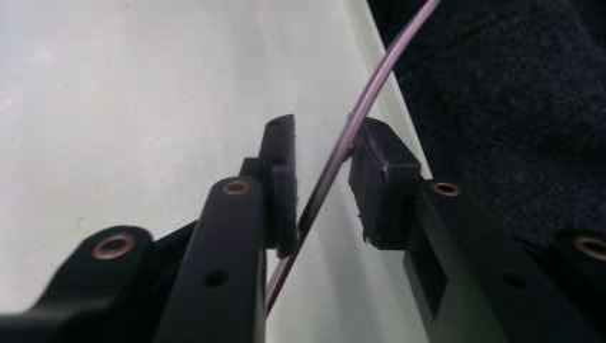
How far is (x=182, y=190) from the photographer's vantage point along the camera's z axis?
0.16m

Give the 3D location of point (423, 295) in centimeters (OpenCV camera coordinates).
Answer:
(2.9, 2.9, 7.3)

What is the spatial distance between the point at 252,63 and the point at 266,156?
0.11m

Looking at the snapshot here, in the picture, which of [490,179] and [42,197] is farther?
[490,179]

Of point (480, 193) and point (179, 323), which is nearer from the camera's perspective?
point (179, 323)

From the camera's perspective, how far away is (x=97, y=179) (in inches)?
6.31

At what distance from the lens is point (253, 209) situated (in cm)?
7.0

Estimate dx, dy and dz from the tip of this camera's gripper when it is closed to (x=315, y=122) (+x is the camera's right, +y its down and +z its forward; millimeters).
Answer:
(2, -23, 65)

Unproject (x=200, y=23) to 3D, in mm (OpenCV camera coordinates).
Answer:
(-61, -89, 185)

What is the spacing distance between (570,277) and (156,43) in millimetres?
207

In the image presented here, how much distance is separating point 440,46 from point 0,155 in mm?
247

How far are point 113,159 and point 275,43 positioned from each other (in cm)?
11.1

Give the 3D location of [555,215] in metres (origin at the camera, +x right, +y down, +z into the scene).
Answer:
(0.136, 0.023, 0.166)

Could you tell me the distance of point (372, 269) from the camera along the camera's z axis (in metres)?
0.15

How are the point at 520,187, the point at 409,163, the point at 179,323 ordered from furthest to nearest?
the point at 520,187 > the point at 409,163 > the point at 179,323

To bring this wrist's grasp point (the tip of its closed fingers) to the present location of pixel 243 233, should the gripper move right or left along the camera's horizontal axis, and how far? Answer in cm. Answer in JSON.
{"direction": "left", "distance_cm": 1.7}

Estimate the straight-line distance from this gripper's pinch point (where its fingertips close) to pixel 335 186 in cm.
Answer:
6.0

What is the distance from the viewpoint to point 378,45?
6.96 inches

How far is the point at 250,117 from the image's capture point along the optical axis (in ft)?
0.56

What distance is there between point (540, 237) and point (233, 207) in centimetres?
18.2

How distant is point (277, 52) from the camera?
0.18 m

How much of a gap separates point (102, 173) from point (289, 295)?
0.12m

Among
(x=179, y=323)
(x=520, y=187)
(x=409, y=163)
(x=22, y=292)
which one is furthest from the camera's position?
(x=520, y=187)

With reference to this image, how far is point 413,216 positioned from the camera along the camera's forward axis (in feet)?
0.28

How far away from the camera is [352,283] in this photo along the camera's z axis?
0.15 metres

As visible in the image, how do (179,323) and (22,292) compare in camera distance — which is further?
(22,292)

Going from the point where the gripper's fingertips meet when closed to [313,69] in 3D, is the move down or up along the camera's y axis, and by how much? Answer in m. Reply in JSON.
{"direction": "up", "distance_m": 0.055}
